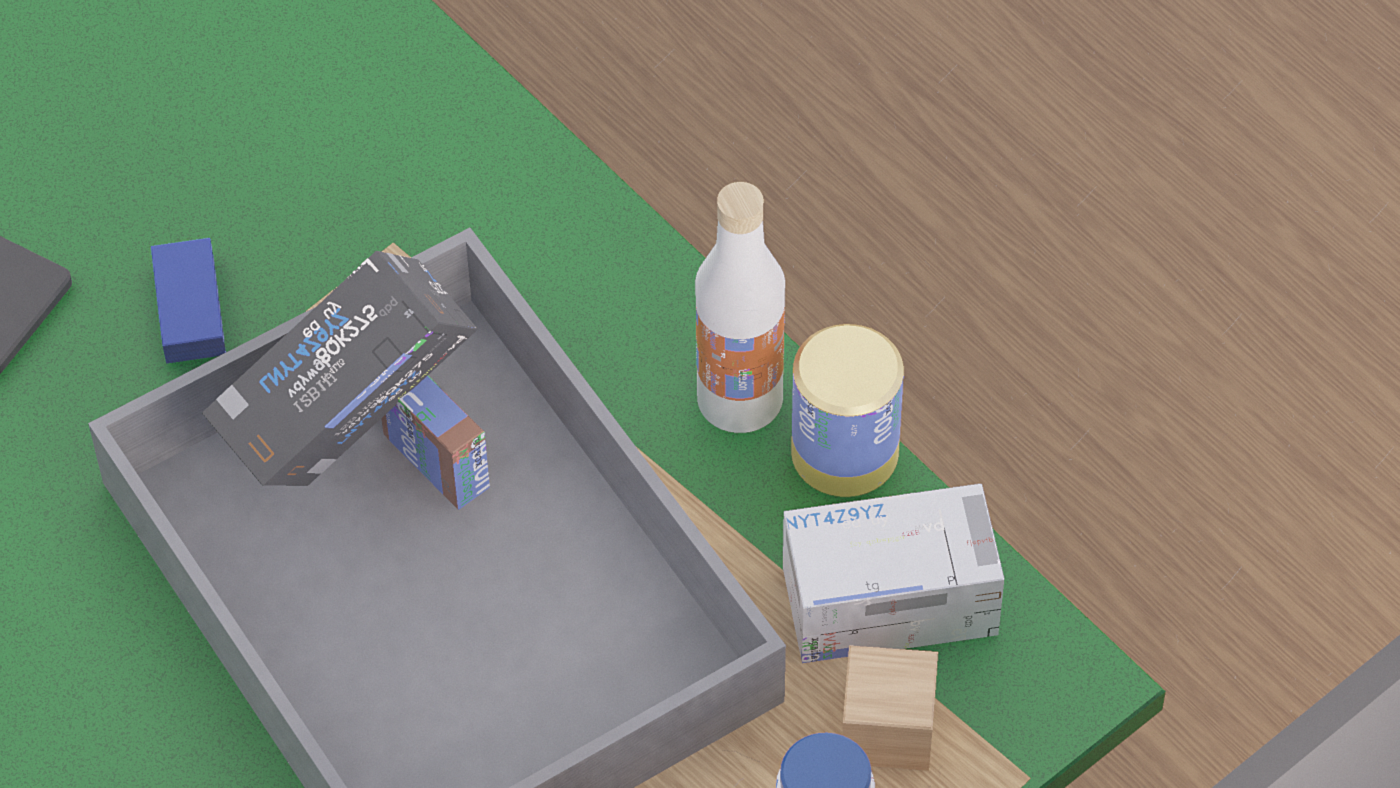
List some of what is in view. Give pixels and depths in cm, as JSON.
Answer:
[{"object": "block", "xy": [188, 300], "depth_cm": 280.5}, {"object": "bottle", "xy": [740, 318], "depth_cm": 265.3}]

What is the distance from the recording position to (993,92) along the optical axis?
398.5cm

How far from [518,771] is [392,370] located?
0.28 metres

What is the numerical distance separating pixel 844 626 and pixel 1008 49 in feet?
4.88

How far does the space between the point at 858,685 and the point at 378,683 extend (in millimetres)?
324

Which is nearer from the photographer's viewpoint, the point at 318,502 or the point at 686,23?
the point at 318,502

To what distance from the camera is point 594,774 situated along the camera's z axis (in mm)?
2566

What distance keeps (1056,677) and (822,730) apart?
16.2 centimetres

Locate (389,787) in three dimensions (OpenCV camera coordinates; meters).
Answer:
(-0.204, 0.258, 2.612)

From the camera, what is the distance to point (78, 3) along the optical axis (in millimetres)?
2986

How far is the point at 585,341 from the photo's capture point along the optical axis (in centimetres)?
281.2

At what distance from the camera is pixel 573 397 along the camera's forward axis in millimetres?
2716

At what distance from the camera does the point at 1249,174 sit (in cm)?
392.6

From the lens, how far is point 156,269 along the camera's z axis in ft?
9.25

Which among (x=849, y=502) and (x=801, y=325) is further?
(x=801, y=325)

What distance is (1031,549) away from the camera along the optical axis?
3688 mm

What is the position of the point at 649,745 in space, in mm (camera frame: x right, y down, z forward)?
(-33, 228, 2581)

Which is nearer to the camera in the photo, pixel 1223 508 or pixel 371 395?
pixel 371 395
